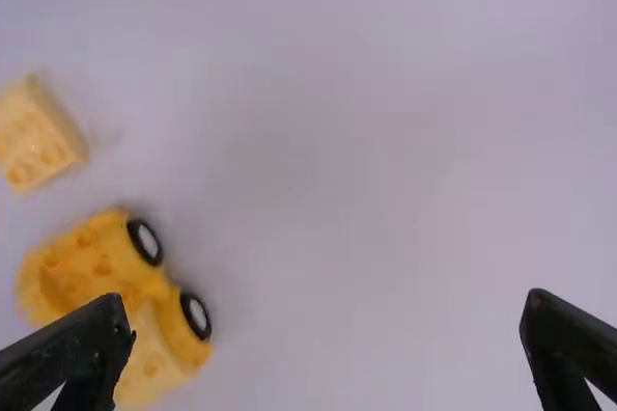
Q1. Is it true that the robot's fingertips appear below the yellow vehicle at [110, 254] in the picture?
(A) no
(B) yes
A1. B

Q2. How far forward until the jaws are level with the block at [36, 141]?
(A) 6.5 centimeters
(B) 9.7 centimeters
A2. B

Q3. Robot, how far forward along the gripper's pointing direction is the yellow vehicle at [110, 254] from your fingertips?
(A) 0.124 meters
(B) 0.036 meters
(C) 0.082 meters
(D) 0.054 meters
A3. C

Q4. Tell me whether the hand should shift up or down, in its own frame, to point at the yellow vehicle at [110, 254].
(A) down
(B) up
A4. A

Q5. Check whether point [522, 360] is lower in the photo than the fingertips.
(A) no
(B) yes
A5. B

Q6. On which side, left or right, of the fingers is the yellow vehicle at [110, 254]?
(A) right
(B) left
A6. B

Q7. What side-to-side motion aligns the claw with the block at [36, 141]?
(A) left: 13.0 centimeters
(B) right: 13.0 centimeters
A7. A

